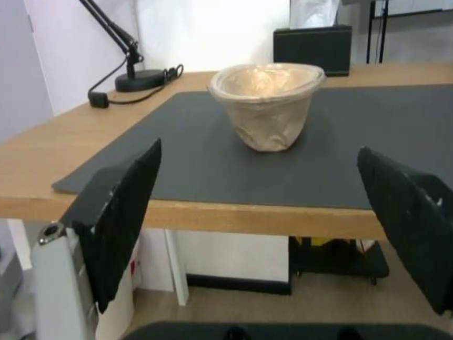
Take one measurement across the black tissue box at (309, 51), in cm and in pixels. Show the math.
Physical size ≈ 19.4 cm
Edges: (273, 52), (350, 50)
Apparent size = √((350 - 273)² + (52 - 50)²) = 77 px
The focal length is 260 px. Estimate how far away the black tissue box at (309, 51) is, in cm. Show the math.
Depth = focal length × physical size / apparent size = 260 × 19.4 / 77 = 65.5 cm
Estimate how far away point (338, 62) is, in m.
0.660
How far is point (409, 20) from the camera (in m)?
2.567
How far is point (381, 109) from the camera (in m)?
0.432
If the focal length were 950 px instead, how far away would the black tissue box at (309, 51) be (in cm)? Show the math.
Depth = focal length × physical size / apparent size = 950 × 19.4 / 77 = 239.4 cm
